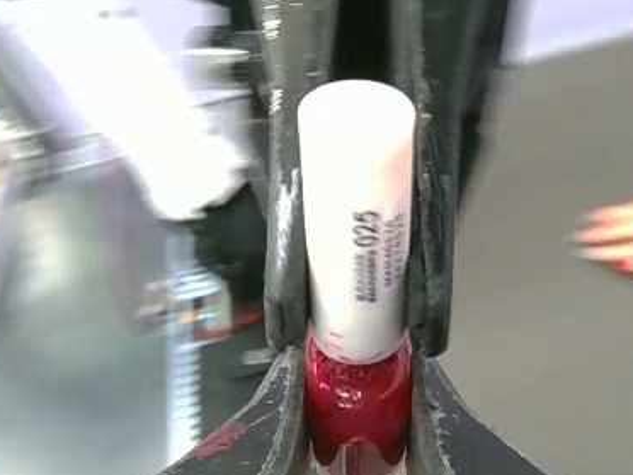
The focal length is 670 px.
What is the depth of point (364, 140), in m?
0.088
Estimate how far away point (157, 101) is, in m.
0.480
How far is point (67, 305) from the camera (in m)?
0.702
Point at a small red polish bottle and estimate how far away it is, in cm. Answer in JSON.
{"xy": [356, 125], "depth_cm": 8.7}
